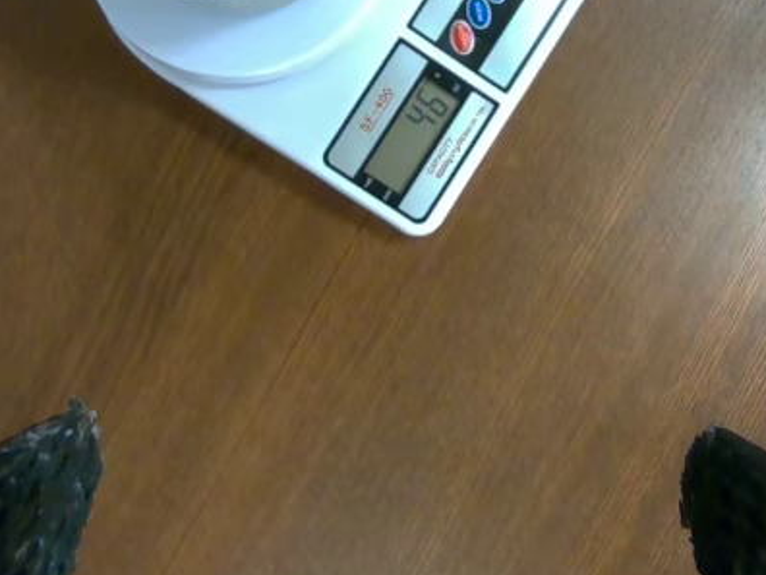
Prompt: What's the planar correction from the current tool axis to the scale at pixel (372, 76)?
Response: 13 millimetres to the left / 10 millimetres up

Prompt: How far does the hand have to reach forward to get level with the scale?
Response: 220 millimetres

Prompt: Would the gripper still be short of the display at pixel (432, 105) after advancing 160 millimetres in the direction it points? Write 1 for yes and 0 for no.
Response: 1

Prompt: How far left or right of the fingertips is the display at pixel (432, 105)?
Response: 15 millimetres to the right

